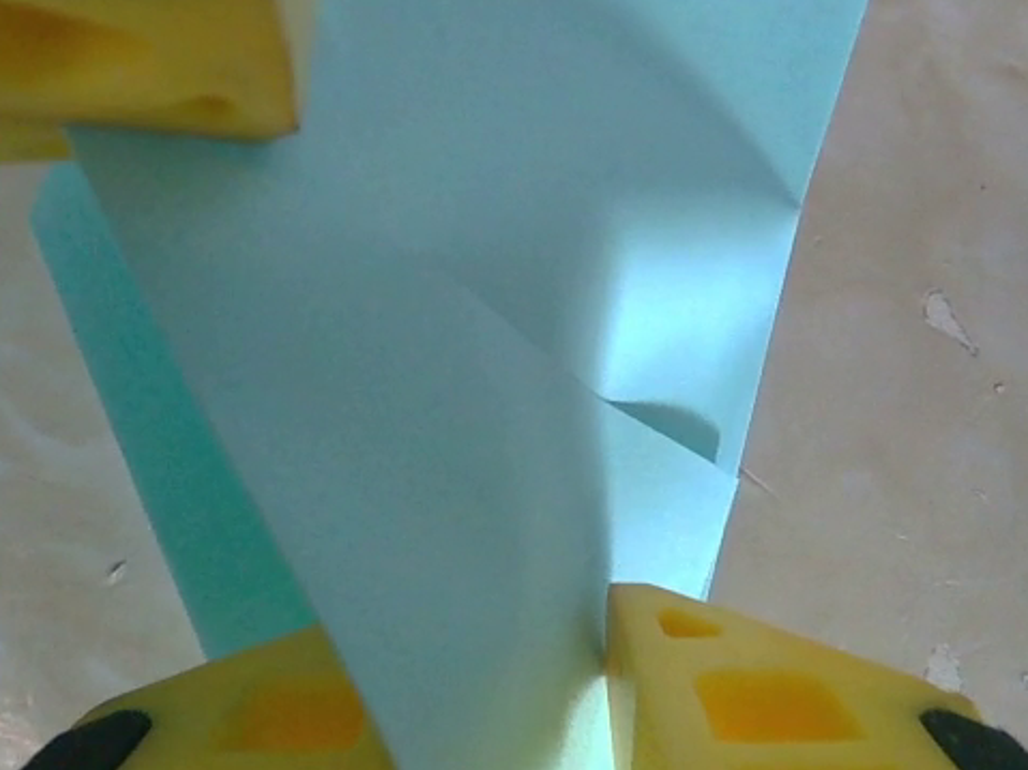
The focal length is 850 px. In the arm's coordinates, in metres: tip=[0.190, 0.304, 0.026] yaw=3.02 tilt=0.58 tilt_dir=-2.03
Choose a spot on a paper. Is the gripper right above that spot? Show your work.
Paper: at (479, 254)
Going straight down, the gripper lands at: (540, 626)
Error right in the picture ≈ -0.004 m
Error up in the picture ≈ 0.044 m
Picture right, in the arm's axes = (cos(yaw), sin(yaw)) = (cos(3.02), sin(3.02)) = (-0.993, 0.121)
Picture up, in the arm's axes = (-sin(yaw), cos(yaw)) = (-0.121, -0.993)
Move = error right × picture right + error up × picture up = -0.004 × (-0.993, 0.121) + 0.044 × (-0.121, -0.993) = (-0.001, -0.044) m
New position = tip + move = (0.190, 0.304) + (-0.001, -0.044) = (0.189, 0.260) m
Distance to move = √((-0.001)² + (-0.044)²) = 0.044 m
Lined up (within 0.02 m)? 0.044 ≥ 0.02, so no
